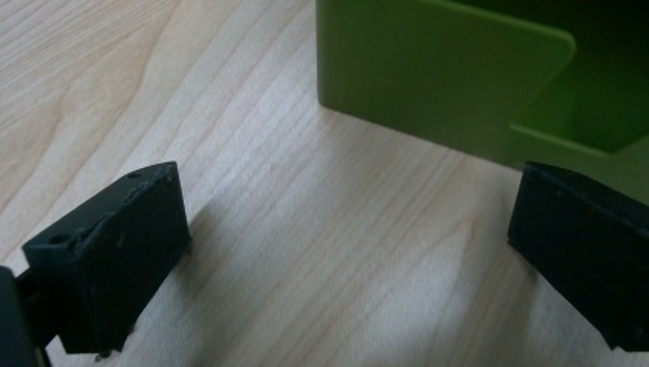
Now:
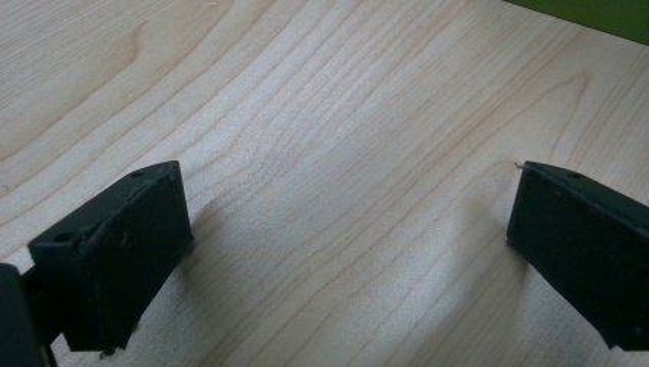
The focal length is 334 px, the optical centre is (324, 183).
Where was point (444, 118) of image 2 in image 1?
[301, 305]
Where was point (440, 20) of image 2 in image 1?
[301, 154]
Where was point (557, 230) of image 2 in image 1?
on the gripper
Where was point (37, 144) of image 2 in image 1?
out of view
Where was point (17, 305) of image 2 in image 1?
on the gripper
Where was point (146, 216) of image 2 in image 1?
on the gripper
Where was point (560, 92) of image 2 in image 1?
[445, 245]
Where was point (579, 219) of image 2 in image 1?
on the gripper
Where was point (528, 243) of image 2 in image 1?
on the gripper
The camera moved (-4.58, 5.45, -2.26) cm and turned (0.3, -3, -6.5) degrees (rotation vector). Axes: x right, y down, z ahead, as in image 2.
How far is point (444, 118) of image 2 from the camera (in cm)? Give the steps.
In image 1: (301, 305)
Lens distortion: small
Without the rotation = (301, 305) rotated by (-0.3, 3, 6.5) degrees = (305, 304)
Shift in y = 304 - 118 = 186 px
Pixels from centre = 304 - 183 = 121 px
Depth = (focal length · move down - pixels from centre · move ahead) / shift = (334 · 5.45 - 121 · (-2.26)) / 186 = (1820.3 - (-273.46)) / 186 = 2093.76 / 186 = 11.3 cm
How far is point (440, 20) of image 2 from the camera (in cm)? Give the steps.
In image 1: (301, 154)
Lens distortion: small
Without the rotation = (301, 154) rotated by (-0.3, 3, 6.5) degrees = (322, 154)
Shift in y = 154 - 20 = 134 px
Pixels from centre = 154 - 183 = -29 px
Depth = (focal length · move down - pixels from centre · move ahead) / shift = (334 · 5.45 - (-29) · (-2.26)) / 134 = (1820.3 - 65.54) / 134 = 1754.76 / 134 = 13.1 cm
